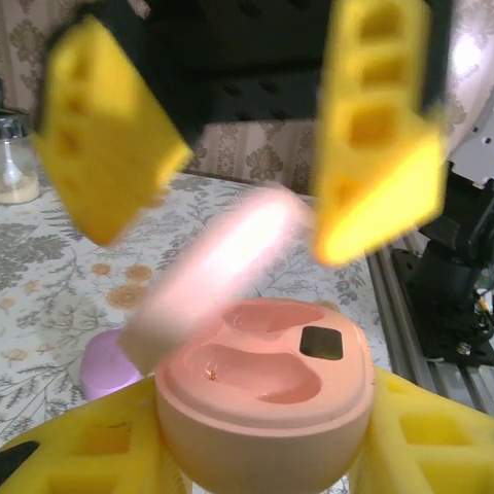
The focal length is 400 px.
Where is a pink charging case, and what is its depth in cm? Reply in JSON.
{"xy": [256, 437], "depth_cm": 5.5}
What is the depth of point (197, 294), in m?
0.07
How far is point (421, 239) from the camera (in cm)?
59.6
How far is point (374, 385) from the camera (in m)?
0.07
